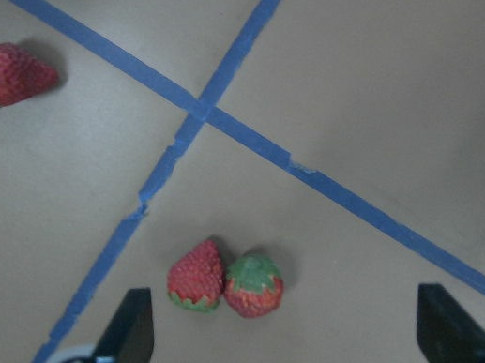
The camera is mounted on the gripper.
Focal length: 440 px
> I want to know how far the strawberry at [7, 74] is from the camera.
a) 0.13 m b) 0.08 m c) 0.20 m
c
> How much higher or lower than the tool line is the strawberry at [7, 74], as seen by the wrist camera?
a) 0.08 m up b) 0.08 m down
a
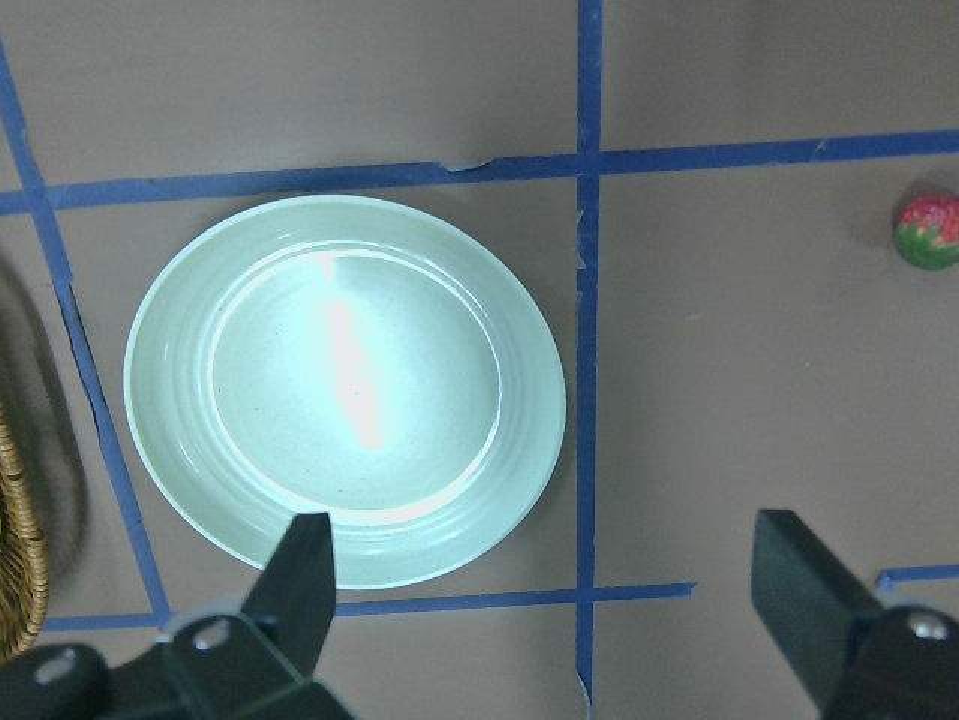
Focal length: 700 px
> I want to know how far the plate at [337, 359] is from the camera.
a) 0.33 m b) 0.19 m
a
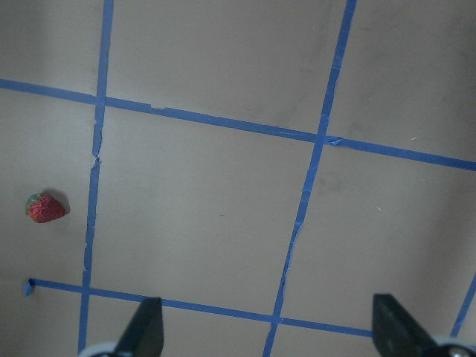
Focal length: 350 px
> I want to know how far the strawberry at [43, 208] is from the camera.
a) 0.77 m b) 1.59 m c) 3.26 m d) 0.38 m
d
